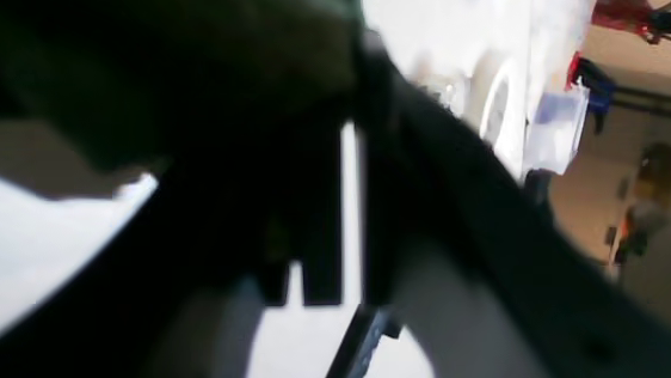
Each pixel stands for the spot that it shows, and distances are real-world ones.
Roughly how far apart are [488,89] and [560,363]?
0.555 m

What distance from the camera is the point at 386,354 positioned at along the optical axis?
551mm

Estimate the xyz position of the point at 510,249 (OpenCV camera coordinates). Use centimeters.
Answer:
(1.8, 0.6, 6.9)

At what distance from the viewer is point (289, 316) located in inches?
13.98

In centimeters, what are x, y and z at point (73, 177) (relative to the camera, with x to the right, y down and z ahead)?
(-7.5, -0.4, 18.8)

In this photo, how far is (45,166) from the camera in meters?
0.178

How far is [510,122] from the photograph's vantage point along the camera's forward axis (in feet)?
2.793

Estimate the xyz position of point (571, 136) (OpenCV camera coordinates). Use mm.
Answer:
(379, -85, 1042)

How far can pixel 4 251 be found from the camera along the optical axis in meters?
0.176

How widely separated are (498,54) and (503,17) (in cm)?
5.2

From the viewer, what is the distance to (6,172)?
0.549 ft

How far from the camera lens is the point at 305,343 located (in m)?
0.387

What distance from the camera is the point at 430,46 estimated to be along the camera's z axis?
460mm

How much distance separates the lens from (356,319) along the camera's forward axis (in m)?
0.452
